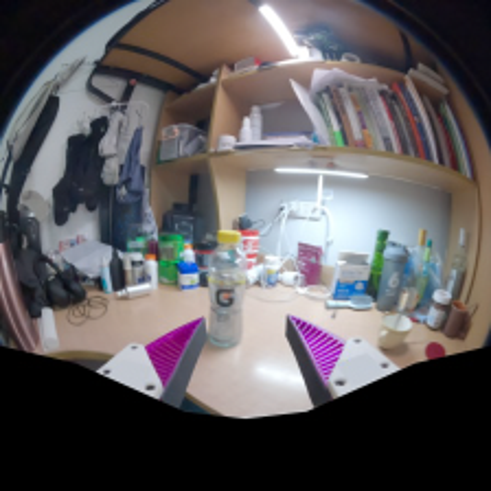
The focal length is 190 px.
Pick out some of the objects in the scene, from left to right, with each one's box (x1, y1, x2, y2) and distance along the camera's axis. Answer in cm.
- green container: [158, 261, 178, 285]; 62.7 cm
- green container: [158, 232, 184, 261]; 60.7 cm
- clear plastic bottle: [208, 230, 246, 346]; 32.7 cm
- white mug: [217, 134, 237, 151]; 57.9 cm
- book: [320, 92, 344, 147]; 45.8 cm
- book: [327, 85, 357, 147]; 40.6 cm
- blue and white box: [331, 252, 370, 300]; 57.3 cm
- book: [338, 83, 366, 147]; 41.1 cm
- book: [346, 85, 375, 149]; 38.4 cm
- book: [353, 88, 386, 151]; 38.3 cm
- green glass bottle: [366, 230, 390, 298]; 54.5 cm
- gray shaker bottle: [377, 241, 408, 311]; 44.6 cm

